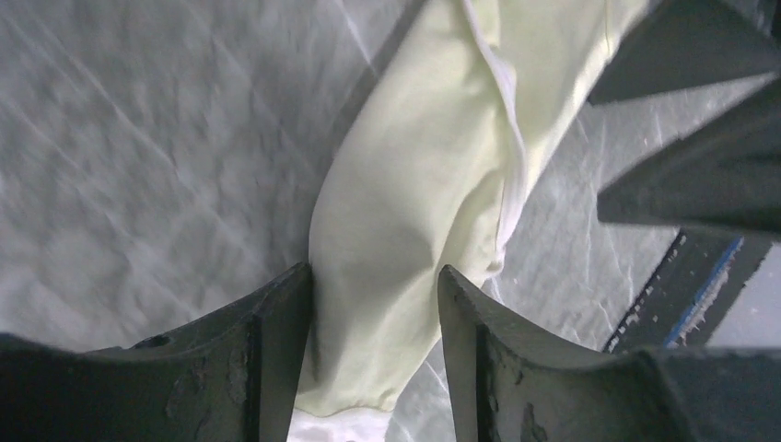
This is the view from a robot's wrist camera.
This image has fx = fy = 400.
What direction, left or right, puts the gripper in line with the cloth near 478,97?
(A) left
(B) right
B
Quick check: fingertips to the cloth near 478,97, along the approach axis, how far?
(A) 4.5 centimetres
(B) 1.1 centimetres
(C) 2.2 centimetres
(D) 0.5 centimetres
A
